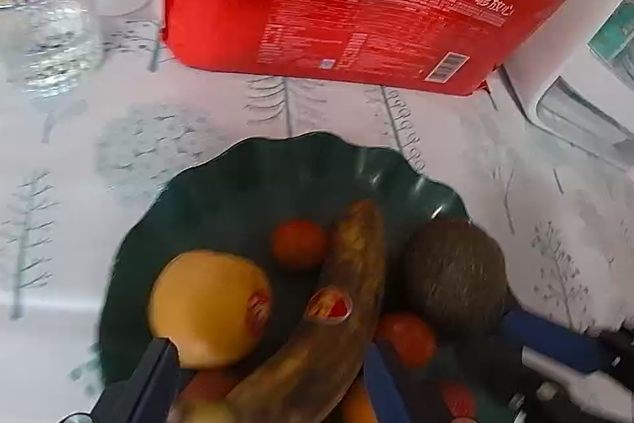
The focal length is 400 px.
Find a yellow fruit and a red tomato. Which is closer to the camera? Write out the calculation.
Yellow fruit: pixel (212, 300), depth ≈ 16.2 cm
Red tomato: pixel (408, 335), depth ≈ 18.7 cm
Depths: 16.2 < 18.7
Answer: yellow fruit
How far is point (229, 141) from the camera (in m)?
0.257
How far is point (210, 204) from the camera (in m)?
0.216
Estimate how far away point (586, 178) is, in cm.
32.8
